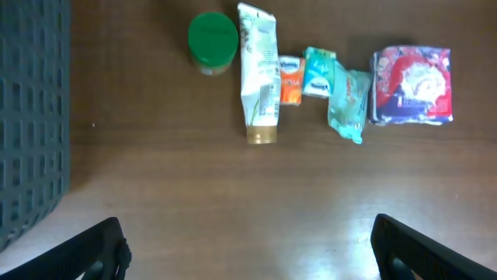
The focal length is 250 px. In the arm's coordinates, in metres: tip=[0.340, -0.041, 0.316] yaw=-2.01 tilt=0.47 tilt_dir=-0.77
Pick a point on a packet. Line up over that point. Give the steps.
Packet: pixel (292, 64)
Spot straight below the gripper: (216, 158)
Gap right in the image ~ 0.119 m
Gap up in the image ~ 0.153 m
Image right, in the arm's axes = (cos(yaw), sin(yaw)) = (cos(-2.01), sin(-2.01)) = (-0.425, -0.905)
Image up, in the arm's axes = (-sin(yaw), cos(yaw)) = (0.905, -0.425)
Move = gap right * image right + gap up * image up = 0.119 * (-0.425, -0.905) + 0.153 * (0.905, -0.425) = (0.088, -0.173) m
Target = tip + move = (0.340, -0.041) + (0.088, -0.173) = (0.428, -0.214) m
Distance to move = sqrt(0.088**2 + (-0.173)**2) = 0.194 m
Lined up before moving (within 0.02 m)? 0.194 >= 0.02, so no
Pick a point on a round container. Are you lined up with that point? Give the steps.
Round container: pixel (213, 33)
Spot straight below the gripper: (216, 158)
Gap right in the image ~ -0.008 m
Gap up in the image ~ 0.171 m
Image right, in the arm's axes = (cos(yaw), sin(yaw)) = (cos(-2.01), sin(-2.01)) = (-0.425, -0.905)
Image up, in the arm's axes = (-sin(yaw), cos(yaw)) = (0.905, -0.425)
Move = gap right * image right + gap up * image up = -0.008 * (-0.425, -0.905) + 0.171 * (0.905, -0.425) = (0.158, -0.065) m
Target = tip + move = (0.340, -0.041) + (0.158, -0.065) = (0.498, -0.106) m
Distance to move = sqrt(0.158**2 + (-0.065)**2) = 0.171 m
Lined up (within 0.02 m)? 0.171 >= 0.02, so no
